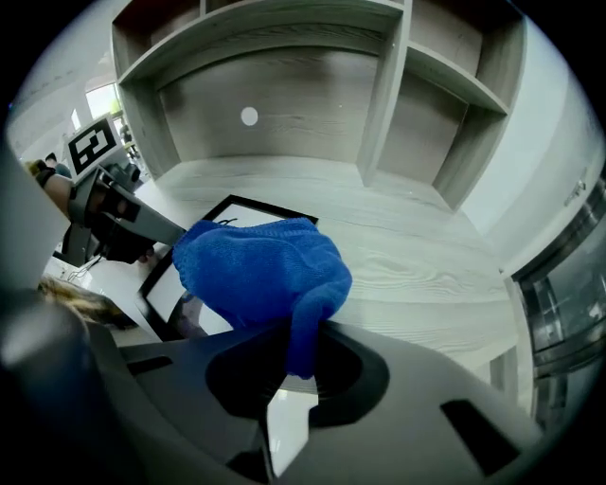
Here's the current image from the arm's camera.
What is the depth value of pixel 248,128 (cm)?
Looks like 31.7 centimeters.
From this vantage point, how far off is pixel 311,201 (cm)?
23.2 centimeters, roughly.
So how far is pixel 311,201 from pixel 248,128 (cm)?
~30.7 centimeters
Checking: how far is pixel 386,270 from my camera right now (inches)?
It's 6.1 inches away.
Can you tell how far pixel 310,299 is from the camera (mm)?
Its depth is about 97 millimeters.
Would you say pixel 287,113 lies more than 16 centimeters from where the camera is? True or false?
true
